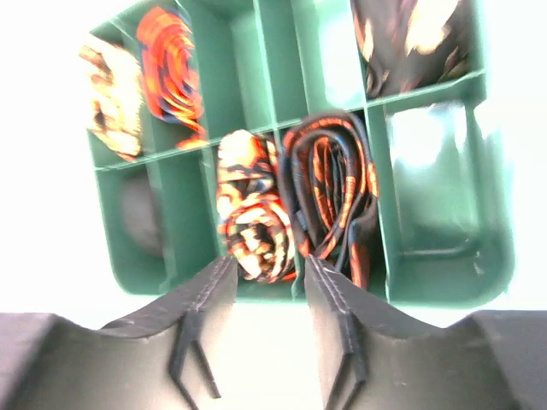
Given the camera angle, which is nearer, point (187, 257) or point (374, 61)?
point (374, 61)

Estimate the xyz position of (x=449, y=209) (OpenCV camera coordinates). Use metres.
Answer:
(0.132, 0.004, 0.249)

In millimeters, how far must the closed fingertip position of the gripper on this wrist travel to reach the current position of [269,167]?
101

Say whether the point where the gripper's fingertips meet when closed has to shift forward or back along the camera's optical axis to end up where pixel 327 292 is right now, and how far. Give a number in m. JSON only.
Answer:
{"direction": "back", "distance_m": 0.041}

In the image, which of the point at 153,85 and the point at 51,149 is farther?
the point at 51,149

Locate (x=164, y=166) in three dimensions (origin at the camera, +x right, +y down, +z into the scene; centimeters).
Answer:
(-9.5, -3.3, 29.7)

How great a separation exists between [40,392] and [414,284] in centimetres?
21.6

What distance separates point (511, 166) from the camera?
0.225 metres

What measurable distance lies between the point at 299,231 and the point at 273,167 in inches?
1.94

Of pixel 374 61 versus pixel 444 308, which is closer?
pixel 444 308

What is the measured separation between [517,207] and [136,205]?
0.999ft

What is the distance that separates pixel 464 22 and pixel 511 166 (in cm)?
9.9

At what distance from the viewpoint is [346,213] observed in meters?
0.207

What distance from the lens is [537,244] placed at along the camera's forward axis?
0.225m

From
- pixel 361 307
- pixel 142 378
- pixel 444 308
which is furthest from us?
pixel 444 308

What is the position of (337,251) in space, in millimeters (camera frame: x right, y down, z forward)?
(42, 31, 219)

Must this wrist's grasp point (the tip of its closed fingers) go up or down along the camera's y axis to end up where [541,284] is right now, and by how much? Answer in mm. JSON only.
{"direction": "down", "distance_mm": 37}

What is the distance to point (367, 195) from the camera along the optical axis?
0.697 ft

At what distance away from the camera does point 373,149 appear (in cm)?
20.8

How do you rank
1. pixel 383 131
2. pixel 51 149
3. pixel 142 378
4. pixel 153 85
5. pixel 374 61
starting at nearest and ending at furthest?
pixel 142 378 < pixel 374 61 < pixel 383 131 < pixel 153 85 < pixel 51 149

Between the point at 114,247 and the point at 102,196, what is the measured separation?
0.048 m

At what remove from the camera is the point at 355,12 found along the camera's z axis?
0.683 feet

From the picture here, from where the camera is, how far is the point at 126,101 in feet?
0.988

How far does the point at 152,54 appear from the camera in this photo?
28.9cm

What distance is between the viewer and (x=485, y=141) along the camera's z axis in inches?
8.66

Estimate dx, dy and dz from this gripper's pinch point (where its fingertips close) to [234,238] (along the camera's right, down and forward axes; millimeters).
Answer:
(-25, 7, 103)

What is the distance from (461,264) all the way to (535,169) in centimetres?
7.9
